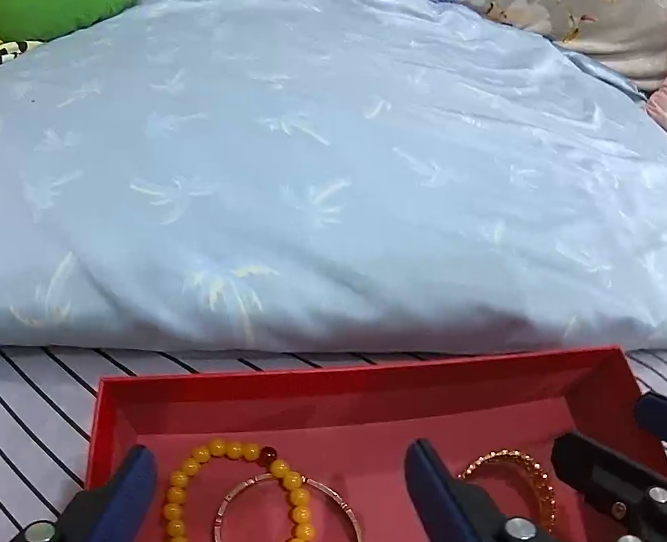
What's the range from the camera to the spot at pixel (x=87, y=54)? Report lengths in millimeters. It's roughly 397 millimeters from the lens.
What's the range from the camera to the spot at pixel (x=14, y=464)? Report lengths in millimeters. It's roughly 135 millimeters from the lens.
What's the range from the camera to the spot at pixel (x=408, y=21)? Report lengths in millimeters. It's roughly 630 millimeters from the lens.
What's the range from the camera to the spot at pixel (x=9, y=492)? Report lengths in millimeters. It's roughly 125 millimeters from the lens.
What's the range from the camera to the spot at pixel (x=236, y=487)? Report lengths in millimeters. It's roughly 149 millimeters from the lens.
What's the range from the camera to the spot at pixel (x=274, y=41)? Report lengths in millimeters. It's roughly 440 millimeters from the lens.
